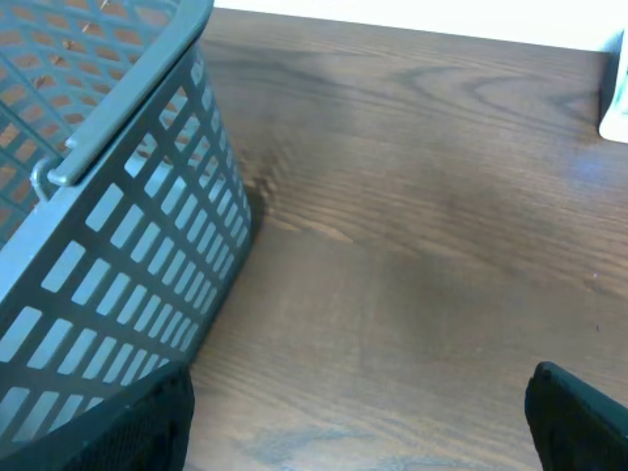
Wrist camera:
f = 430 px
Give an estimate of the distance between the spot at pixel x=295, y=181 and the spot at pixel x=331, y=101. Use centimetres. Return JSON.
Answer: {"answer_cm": 13.2}
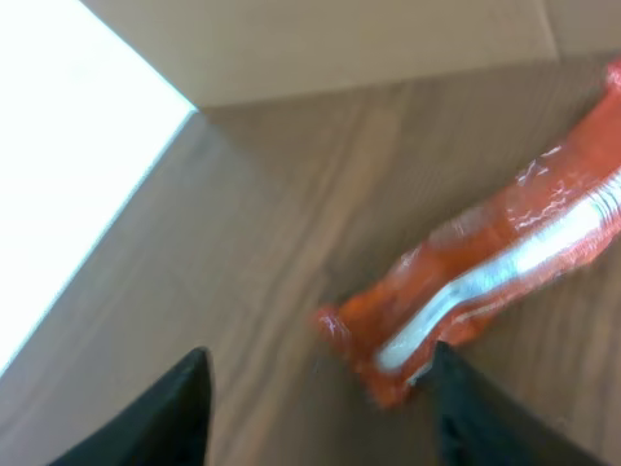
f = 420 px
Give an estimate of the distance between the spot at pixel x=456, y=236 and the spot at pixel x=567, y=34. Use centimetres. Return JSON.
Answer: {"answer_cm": 13.0}
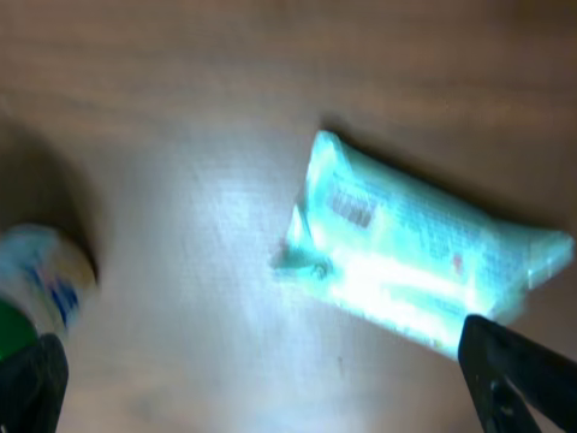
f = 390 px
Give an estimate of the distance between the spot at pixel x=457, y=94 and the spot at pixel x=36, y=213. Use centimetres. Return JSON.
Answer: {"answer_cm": 24.2}
